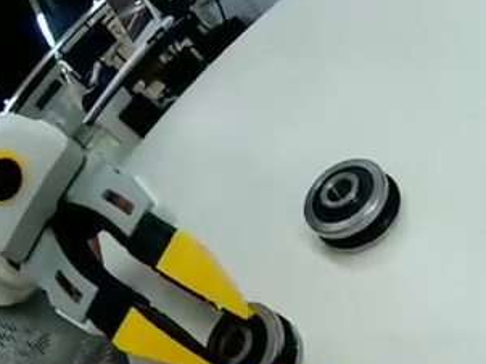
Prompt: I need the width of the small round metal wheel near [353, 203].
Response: 4.0 cm.

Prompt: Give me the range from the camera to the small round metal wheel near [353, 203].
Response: 14.2 cm.

